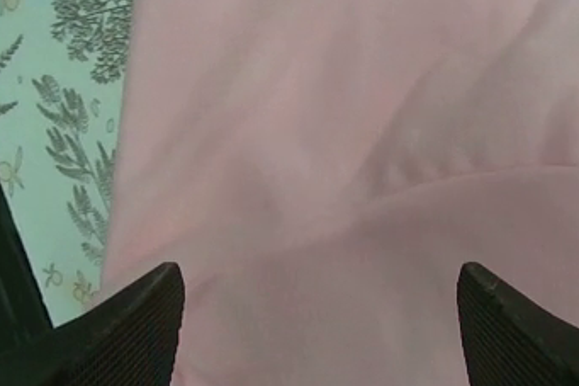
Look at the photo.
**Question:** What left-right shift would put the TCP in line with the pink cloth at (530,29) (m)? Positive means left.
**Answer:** -0.069

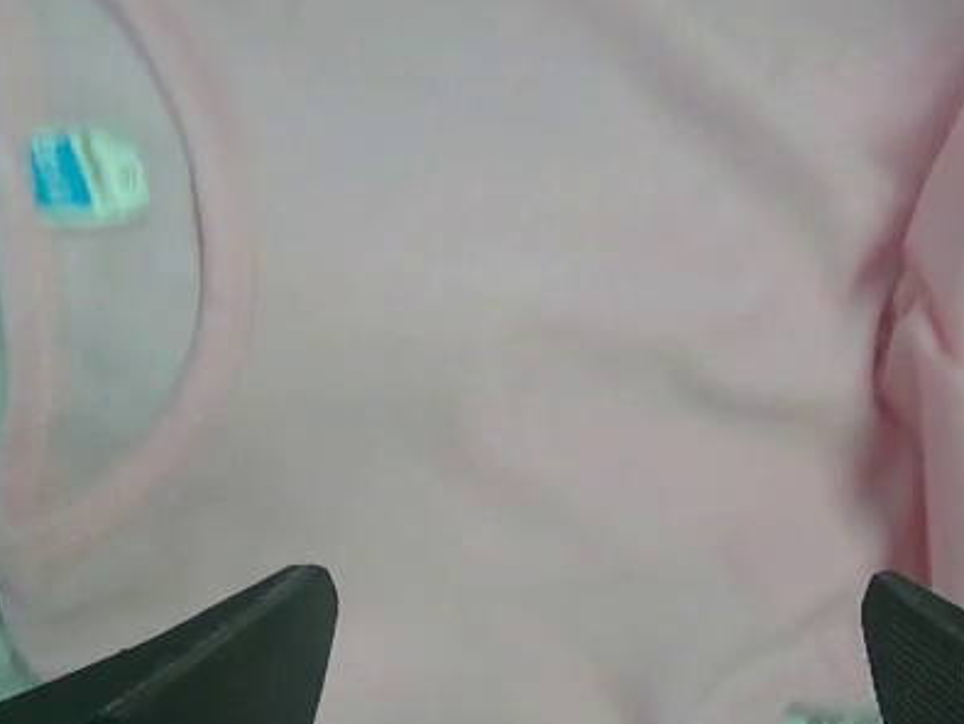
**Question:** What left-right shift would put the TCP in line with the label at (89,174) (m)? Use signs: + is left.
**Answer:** 0.141

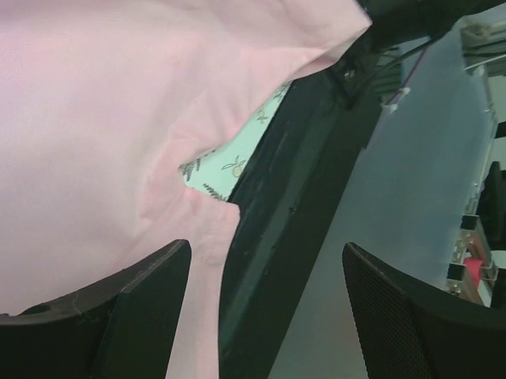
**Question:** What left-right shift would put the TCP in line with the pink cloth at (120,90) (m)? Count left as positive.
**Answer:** 0.081

